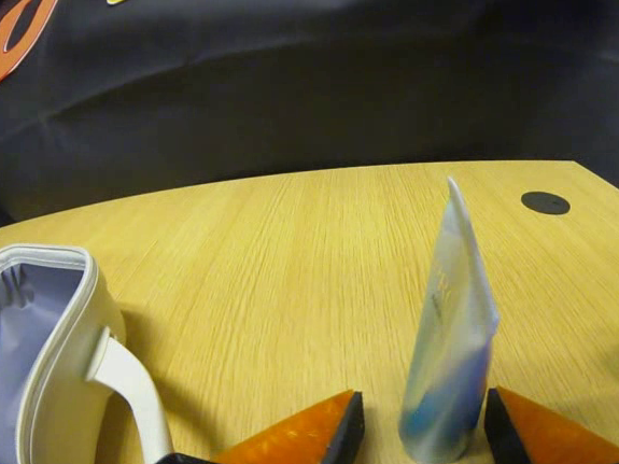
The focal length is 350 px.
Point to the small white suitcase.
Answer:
(36, 355)

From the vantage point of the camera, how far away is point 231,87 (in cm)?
36.3

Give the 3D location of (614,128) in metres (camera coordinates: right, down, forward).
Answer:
(0.402, -0.182, 0.314)

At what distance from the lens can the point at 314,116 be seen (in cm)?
37.7

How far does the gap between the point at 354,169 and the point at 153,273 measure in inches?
10.22

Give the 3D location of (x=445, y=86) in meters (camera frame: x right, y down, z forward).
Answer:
(0.141, -0.194, 0.339)

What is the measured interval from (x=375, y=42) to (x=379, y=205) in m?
0.209

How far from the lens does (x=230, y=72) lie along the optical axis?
13.89 inches

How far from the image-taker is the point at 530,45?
291 millimetres

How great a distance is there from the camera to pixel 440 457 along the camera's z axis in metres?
0.103

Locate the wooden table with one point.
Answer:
(283, 269)

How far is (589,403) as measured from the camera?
0.344 ft

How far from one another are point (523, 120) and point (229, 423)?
45.5cm

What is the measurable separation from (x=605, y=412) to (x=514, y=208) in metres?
0.229

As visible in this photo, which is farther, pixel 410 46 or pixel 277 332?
pixel 410 46

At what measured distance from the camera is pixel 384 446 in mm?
123

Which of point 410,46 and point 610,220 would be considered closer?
point 610,220

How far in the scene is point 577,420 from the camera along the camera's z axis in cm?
10.0

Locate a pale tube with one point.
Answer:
[450,333]

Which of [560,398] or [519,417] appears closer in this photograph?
[519,417]
